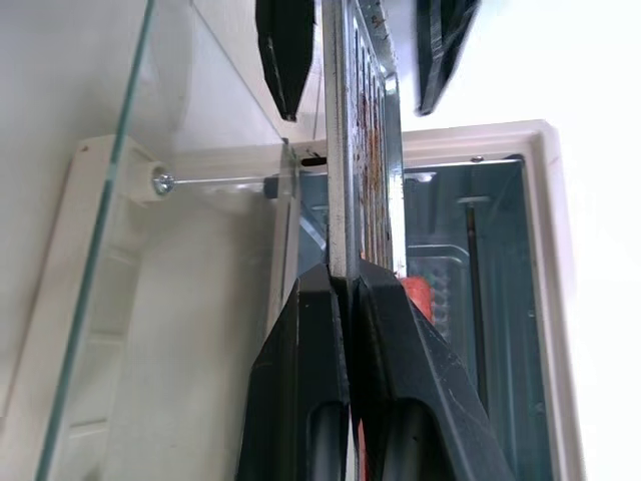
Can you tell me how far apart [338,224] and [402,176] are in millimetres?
119

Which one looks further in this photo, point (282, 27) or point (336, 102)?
point (282, 27)

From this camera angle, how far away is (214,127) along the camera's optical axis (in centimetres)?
27.9

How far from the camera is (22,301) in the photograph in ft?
0.45

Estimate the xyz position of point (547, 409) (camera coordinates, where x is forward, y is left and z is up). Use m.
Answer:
(0.202, -0.121, -0.089)

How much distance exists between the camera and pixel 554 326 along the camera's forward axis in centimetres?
20.4

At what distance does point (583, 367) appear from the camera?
196mm

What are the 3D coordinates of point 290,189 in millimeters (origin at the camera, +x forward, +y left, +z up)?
(263, 16, 33)

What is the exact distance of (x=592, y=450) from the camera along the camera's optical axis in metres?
0.19

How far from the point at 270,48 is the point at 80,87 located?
3.39 inches

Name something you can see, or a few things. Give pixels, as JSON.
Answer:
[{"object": "lowered glass door", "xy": [200, 199]}]

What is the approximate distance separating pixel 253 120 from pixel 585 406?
0.987ft

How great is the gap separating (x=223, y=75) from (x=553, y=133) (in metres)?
0.23

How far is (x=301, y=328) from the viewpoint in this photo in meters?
0.07

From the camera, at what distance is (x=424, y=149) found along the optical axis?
10.16 inches

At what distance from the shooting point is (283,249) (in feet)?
0.83

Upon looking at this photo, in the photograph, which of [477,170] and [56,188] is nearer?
[56,188]
